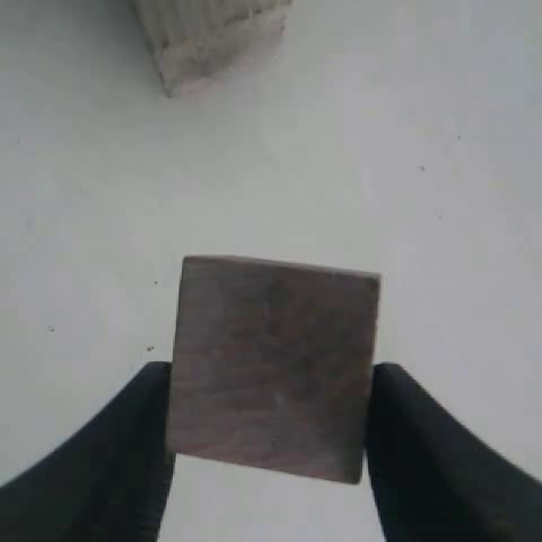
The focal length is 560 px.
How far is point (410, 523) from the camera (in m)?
0.09
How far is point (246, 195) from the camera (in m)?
0.23
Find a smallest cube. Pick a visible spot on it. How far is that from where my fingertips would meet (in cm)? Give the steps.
Where the fingertips would meet: pixel (267, 398), depth ≈ 12.0 cm
Smallest cube: pixel (274, 347), depth ≈ 10.6 cm
Forward = object depth − fingertip depth = 10.6 − 12.0 = -1.4 cm
Right of the fingertips ≈ 0.2 cm
Down from the fingertips ≈ -1.3 cm
Straight-line distance = √(forward² + right² + down²) = √((-1.4)² + 0.2² + (-1.3)²) = 1.9 cm
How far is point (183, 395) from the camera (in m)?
0.11
